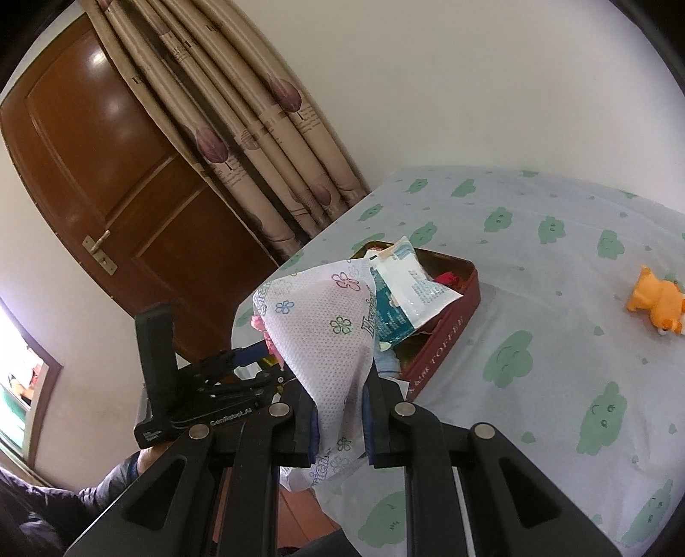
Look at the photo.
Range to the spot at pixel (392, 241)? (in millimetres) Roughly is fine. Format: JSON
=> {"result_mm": 455}
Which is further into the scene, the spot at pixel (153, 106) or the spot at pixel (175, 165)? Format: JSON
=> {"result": "spot at pixel (175, 165)"}
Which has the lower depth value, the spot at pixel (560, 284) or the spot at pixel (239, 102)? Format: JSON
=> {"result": "spot at pixel (560, 284)"}
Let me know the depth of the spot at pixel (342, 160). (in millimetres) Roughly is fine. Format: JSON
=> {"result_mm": 834}
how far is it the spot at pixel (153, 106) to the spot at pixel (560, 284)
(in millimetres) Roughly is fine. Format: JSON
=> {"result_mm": 1036}
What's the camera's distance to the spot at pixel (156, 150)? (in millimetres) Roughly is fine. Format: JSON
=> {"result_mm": 676}
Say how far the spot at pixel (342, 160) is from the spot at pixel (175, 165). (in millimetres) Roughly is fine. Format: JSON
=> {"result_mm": 609}
